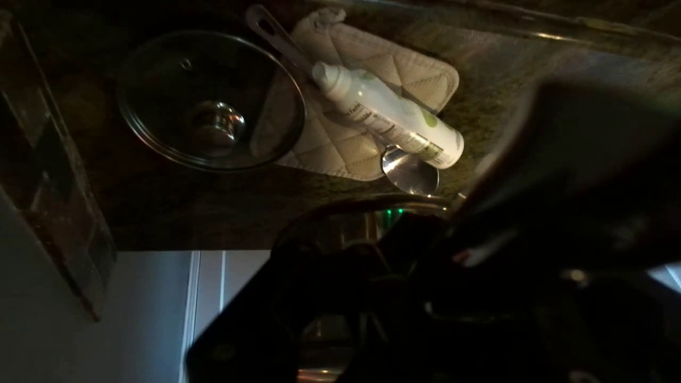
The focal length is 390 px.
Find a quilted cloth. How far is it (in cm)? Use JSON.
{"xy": [337, 149], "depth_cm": 48.6}
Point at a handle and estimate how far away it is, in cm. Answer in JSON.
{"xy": [261, 22], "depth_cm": 35.4}
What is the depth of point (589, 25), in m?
0.408
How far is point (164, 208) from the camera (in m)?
0.560
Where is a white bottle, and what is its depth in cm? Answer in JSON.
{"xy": [370, 104], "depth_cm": 39.5}
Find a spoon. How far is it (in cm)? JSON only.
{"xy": [412, 174], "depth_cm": 53.6}
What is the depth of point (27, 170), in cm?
36.0
